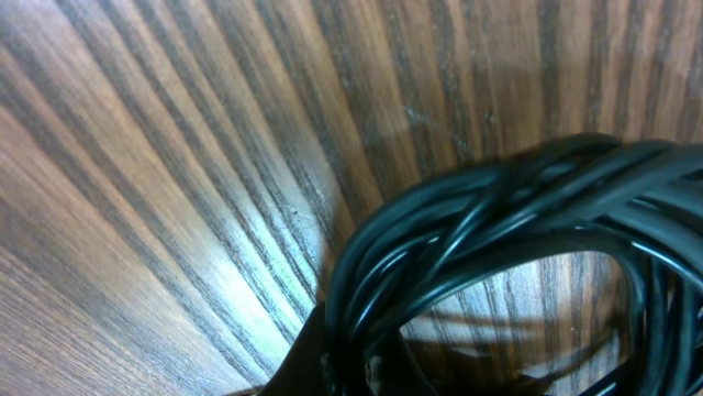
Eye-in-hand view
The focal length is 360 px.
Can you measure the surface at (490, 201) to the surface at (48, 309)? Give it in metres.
0.122
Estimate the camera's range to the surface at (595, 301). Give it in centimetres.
8.9
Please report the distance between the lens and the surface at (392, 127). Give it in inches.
2.6
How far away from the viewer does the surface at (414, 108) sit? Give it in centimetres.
6.4
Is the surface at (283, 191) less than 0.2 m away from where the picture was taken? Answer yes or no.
Yes.
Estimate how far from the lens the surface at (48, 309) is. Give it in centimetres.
10.1
